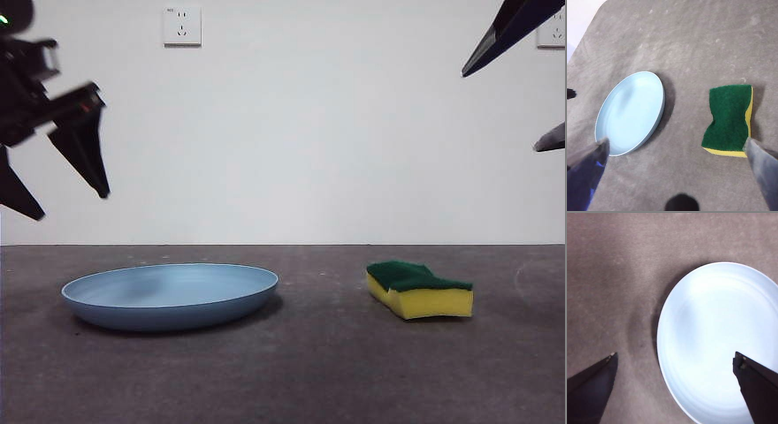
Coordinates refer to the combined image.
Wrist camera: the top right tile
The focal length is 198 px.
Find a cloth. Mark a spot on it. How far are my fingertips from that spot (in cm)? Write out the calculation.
Where the fingertips would meet: pixel (678, 143), depth ≈ 13.4 cm
Cloth: pixel (728, 119), depth ≈ 27.9 cm
Ahead = object depth - fingertip depth = 27.9 - 13.4 = 14.5 cm
Right of the fingertips ≈ 6.9 cm
Down from the fingertips ≈ -0.6 cm
Total distance = √(ahead² + right² + down²) = √(14.5² + 6.9² + (-0.6)²) = 16.1 cm
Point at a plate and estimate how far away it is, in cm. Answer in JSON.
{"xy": [632, 112], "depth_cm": 45.6}
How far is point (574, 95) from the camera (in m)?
0.376
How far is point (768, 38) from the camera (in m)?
0.345
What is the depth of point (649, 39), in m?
0.567
